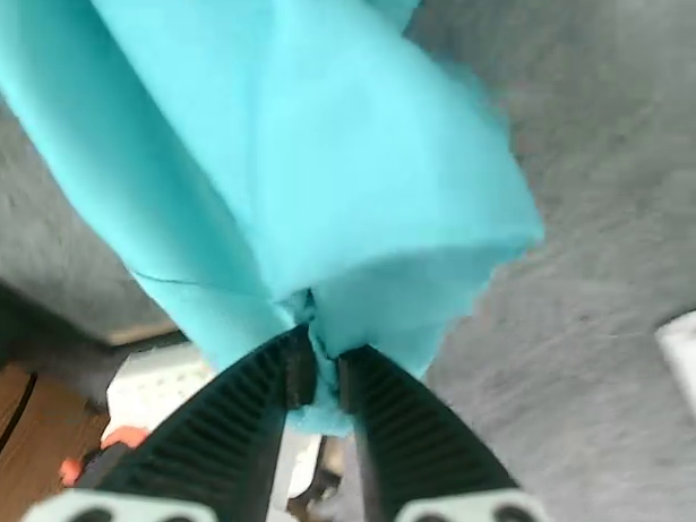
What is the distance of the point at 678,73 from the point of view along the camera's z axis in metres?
0.148

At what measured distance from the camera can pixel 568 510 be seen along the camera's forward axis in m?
0.278

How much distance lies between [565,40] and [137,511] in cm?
15.4

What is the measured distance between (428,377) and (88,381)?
0.167 meters

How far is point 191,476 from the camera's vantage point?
0.272 feet

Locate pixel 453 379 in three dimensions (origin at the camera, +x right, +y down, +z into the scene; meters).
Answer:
(0.048, 0.054, 0.231)

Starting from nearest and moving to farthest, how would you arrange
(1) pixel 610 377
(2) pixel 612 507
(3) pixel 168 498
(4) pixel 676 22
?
(3) pixel 168 498
(4) pixel 676 22
(1) pixel 610 377
(2) pixel 612 507

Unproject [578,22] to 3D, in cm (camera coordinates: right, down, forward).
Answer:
(6.5, -6.7, 14.3)

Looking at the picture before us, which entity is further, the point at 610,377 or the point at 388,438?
the point at 610,377

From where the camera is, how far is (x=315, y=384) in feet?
0.415

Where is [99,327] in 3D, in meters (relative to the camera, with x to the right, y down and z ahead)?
(-0.114, 0.030, 0.236)

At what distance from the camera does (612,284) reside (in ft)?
0.634

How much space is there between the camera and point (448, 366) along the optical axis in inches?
8.90

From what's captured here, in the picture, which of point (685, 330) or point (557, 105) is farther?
point (685, 330)

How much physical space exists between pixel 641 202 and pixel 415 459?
0.134 meters

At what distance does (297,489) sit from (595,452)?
0.150 m

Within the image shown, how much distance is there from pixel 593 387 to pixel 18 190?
0.251 meters

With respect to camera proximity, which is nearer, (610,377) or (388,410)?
(388,410)

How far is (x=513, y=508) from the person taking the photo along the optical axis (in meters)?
0.074

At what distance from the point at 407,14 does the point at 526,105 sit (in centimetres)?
4.6

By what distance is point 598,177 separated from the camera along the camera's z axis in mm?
169

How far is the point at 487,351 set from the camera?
0.219m

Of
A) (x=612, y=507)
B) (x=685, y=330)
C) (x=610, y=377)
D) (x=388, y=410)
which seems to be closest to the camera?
(x=388, y=410)
